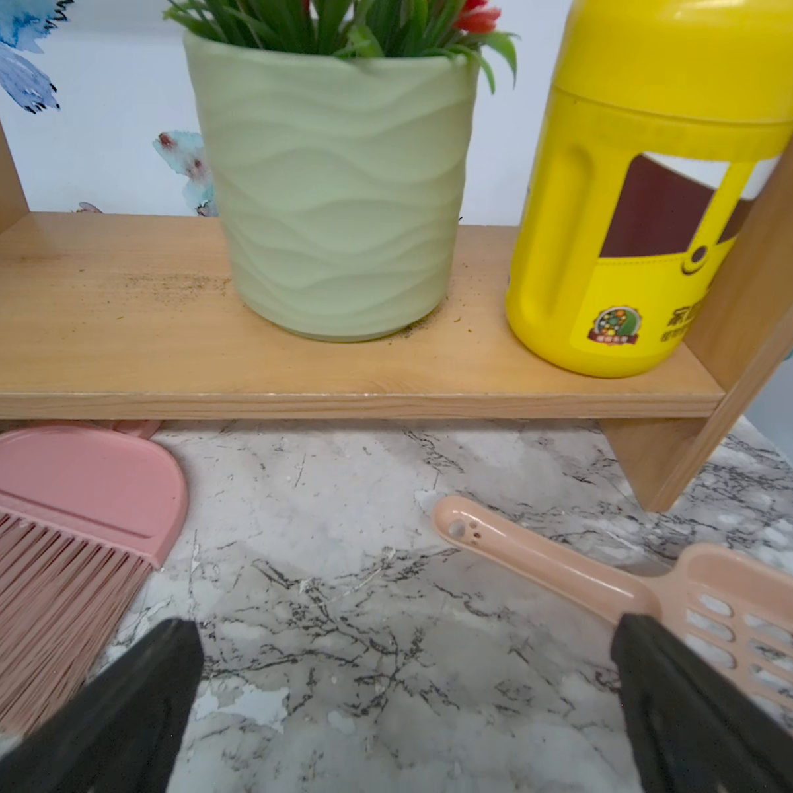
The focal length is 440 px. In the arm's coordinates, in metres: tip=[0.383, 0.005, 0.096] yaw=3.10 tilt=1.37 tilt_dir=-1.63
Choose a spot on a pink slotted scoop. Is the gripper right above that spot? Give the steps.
Pink slotted scoop: at (786, 638)
Spot straight below the gripper: (381, 767)
Gap right in the image ~ 0.165 m
Gap up in the image ~ 0.042 m
Image right, in the arm's axes = (cos(yaw), sin(yaw)) = (cos(3.10), sin(3.10)) = (-0.999, 0.042)
Image up, in the arm's axes = (-sin(yaw), cos(yaw)) = (-0.042, -0.999)
Move = gap right * image right + gap up * image up = 0.165 * (-0.999, 0.042) + 0.042 * (-0.042, -0.999) = (-0.167, -0.035) m
Target = tip + move = (0.383, 0.005) + (-0.167, -0.035) = (0.216, -0.030) m
Distance to move = sqrt((-0.167)**2 + (-0.035)**2) = 0.171 m
Lined up (within 0.02 m)? 0.171 >= 0.02, so no
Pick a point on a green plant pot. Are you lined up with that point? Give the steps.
Green plant pot: at (340, 192)
Spot straight below the gripper: (381, 767)
Gap right in the image ~ -0.021 m
Gap up in the image ~ 0.107 m
Image right, in the arm's axes = (cos(yaw), sin(yaw)) = (cos(3.10), sin(3.10)) = (-0.999, 0.042)
Image up, in the arm's axes = (-sin(yaw), cos(yaw)) = (-0.042, -0.999)
Move = gap right * image right + gap up * image up = -0.021 * (-0.999, 0.042) + 0.107 * (-0.042, -0.999) = (0.016, -0.108) m
Target = tip + move = (0.383, 0.005) + (0.016, -0.108) = (0.399, -0.103) m
Distance to move = sqrt(0.016**2 + (-0.108)**2) = 0.109 m
Lined up (within 0.02 m)? 0.109 >= 0.02, so no
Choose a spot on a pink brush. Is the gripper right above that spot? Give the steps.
Pink brush: at (30, 542)
Spot straight below the gripper: (381, 767)
Gap right in the image ~ -0.150 m
Gap up in the image ~ 0.067 m
Image right, in the arm's axes = (cos(yaw), sin(yaw)) = (cos(3.10), sin(3.10)) = (-0.999, 0.042)
Image up, in the arm's axes = (-sin(yaw), cos(yaw)) = (-0.042, -0.999)
Move = gap right * image right + gap up * image up = -0.150 * (-0.999, 0.042) + 0.067 * (-0.042, -0.999) = (0.147, -0.073) m
Target = tip + move = (0.383, 0.005) + (0.147, -0.073) = (0.530, -0.068) m
Distance to move = sqrt(0.147**2 + (-0.073)**2) = 0.164 m
Lined up (within 0.02 m)? 0.164 >= 0.02, so no
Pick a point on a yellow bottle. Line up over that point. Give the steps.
Yellow bottle: at (648, 206)
Spot straight below the gripper: (381, 767)
Gap right in the image ~ 0.074 m
Gap up in the image ~ 0.097 m
Image right, in the arm's axes = (cos(yaw), sin(yaw)) = (cos(3.10), sin(3.10)) = (-0.999, 0.042)
Image up, in the arm's axes = (-sin(yaw), cos(yaw)) = (-0.042, -0.999)
Move = gap right * image right + gap up * image up = 0.074 * (-0.999, 0.042) + 0.097 * (-0.042, -0.999) = (-0.078, -0.094) m
Target = tip + move = (0.383, 0.005) + (-0.078, -0.094) = (0.305, -0.089) m
Distance to move = sqrt((-0.078)**2 + (-0.094)**2) = 0.122 m
Already lined up (within 0.02 m)? 0.122 >= 0.02, so no
